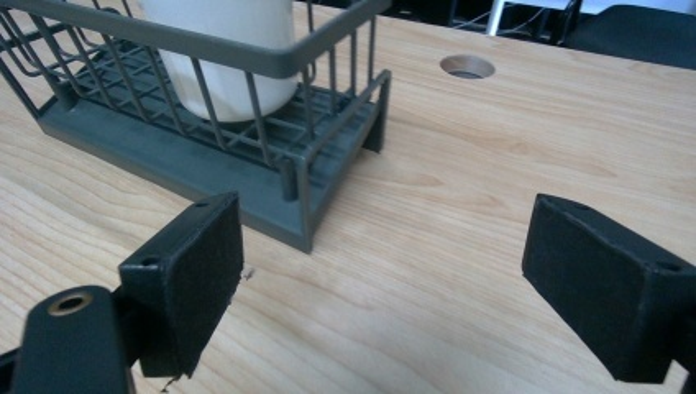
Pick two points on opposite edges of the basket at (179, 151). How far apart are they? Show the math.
Actual span: about 24.0 cm
Opposite edges: (40, 126), (383, 126)
Span in the image = 383 - 40 = 343 px
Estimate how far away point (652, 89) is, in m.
0.30
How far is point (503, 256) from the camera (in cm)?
18.2
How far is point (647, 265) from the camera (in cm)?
6.2
